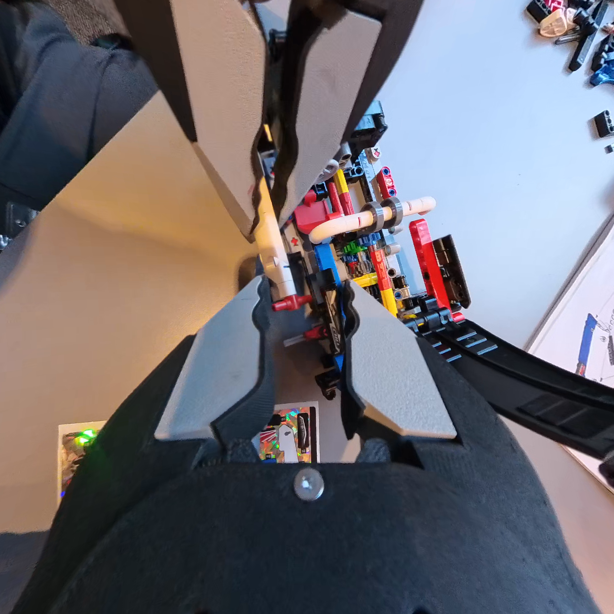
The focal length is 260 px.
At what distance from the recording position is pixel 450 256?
0.159 metres

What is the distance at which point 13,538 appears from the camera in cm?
14.7

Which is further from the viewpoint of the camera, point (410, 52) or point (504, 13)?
point (504, 13)

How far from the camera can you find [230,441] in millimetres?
65

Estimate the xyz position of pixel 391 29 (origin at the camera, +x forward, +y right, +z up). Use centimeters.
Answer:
(8.6, 2.8, 9.3)

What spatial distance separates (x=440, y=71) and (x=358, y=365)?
0.285 m

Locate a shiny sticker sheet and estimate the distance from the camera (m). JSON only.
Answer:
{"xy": [289, 435], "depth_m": 0.184}

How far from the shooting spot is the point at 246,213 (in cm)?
12.8

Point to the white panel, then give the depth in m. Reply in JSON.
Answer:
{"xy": [271, 239], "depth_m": 0.138}

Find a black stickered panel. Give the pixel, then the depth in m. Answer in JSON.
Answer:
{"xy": [332, 318], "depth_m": 0.145}

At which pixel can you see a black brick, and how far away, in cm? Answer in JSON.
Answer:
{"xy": [603, 122], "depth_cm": 25.6}

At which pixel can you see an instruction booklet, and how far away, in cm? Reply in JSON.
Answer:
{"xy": [581, 332], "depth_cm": 24.3}

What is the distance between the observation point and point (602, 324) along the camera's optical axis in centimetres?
24.8

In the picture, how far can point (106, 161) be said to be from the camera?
167mm

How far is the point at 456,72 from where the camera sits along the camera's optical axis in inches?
9.02

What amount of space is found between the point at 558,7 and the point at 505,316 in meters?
0.305

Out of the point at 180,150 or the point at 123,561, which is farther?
the point at 180,150

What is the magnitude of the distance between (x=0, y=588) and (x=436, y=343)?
0.927 feet

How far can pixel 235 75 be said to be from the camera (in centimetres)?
8.2

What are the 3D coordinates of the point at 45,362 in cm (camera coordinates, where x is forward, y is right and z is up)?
(15.5, -15.7, -3.3)

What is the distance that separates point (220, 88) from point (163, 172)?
0.115 metres

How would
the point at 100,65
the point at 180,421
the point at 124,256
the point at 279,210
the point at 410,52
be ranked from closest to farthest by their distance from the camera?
the point at 180,421
the point at 279,210
the point at 124,256
the point at 410,52
the point at 100,65
